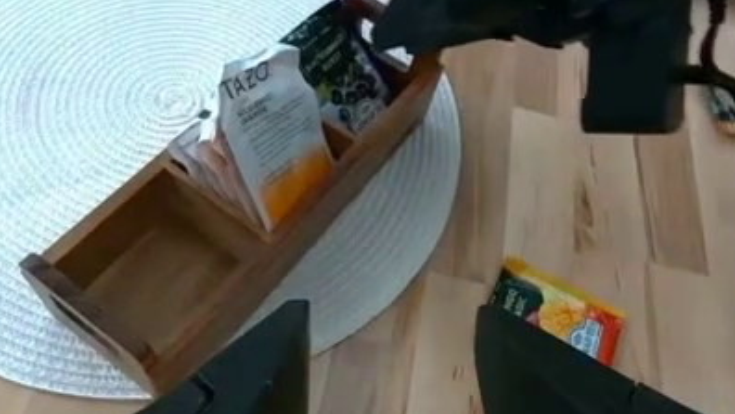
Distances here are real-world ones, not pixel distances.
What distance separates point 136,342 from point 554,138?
30.7 cm

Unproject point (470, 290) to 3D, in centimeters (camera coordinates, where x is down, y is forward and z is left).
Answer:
(4.9, 34.9, -5.9)

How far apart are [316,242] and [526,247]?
12.9 cm

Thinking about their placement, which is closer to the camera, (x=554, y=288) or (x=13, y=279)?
(x=13, y=279)

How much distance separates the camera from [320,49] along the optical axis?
1.162 ft

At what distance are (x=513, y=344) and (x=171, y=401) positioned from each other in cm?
4.8

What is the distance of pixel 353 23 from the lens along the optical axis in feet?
1.228

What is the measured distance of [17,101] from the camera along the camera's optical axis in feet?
1.194

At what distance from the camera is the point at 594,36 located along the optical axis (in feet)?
0.807

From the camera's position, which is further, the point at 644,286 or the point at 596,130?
the point at 644,286

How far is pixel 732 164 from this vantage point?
437 millimetres

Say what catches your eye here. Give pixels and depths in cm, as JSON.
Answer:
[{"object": "white-and-orange tea sachet", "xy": [275, 110], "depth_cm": 29.7}]

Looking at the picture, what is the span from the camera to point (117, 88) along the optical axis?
15.06 inches

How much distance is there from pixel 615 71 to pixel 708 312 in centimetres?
20.3

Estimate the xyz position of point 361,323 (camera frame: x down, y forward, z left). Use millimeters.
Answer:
(64, 325, 4)

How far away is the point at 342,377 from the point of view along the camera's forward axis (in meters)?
0.310

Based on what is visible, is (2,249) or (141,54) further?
(141,54)

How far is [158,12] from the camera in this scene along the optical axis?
426 mm
